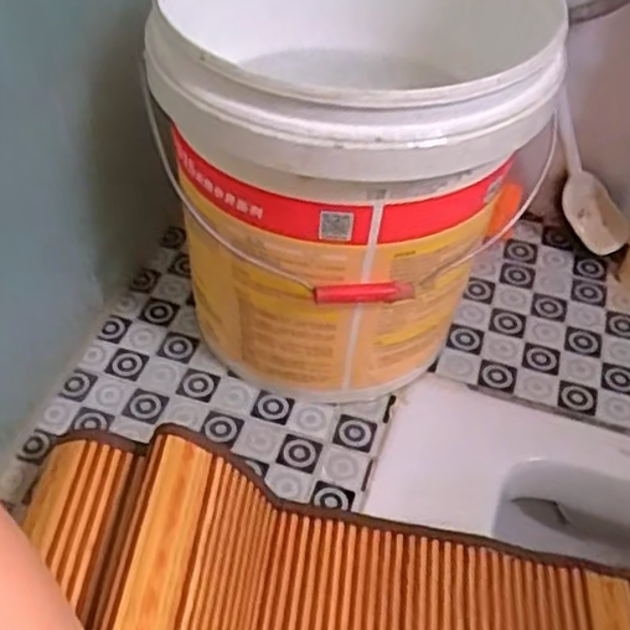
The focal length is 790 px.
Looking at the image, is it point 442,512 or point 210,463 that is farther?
point 442,512

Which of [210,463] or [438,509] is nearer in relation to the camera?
[210,463]

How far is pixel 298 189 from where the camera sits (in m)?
0.534

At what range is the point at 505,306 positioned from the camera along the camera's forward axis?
82.4 centimetres

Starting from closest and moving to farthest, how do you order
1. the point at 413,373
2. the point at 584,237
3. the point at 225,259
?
1. the point at 225,259
2. the point at 413,373
3. the point at 584,237

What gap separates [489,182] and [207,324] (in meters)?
0.287

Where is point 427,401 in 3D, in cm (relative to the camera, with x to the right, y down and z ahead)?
(10.3, 8.1, 74.3)

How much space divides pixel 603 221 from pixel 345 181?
41.8 cm

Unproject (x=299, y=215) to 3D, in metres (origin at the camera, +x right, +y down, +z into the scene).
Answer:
(-0.012, -0.069, 0.555)

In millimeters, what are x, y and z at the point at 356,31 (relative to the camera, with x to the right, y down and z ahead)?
(36, -254, 726)

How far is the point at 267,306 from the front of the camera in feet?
2.098

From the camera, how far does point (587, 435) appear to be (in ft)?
2.378

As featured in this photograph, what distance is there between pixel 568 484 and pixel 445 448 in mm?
111

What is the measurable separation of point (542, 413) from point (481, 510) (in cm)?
12.6

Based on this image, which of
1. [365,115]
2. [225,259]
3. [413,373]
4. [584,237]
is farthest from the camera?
[584,237]

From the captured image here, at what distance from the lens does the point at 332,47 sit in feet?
2.428

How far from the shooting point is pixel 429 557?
2.064 feet

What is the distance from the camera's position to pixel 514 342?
2.606ft

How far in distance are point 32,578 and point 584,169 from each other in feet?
2.346

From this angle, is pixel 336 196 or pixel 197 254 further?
pixel 197 254

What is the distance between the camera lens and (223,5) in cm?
67.8

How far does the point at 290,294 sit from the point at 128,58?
0.721 feet

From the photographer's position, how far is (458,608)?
607 millimetres
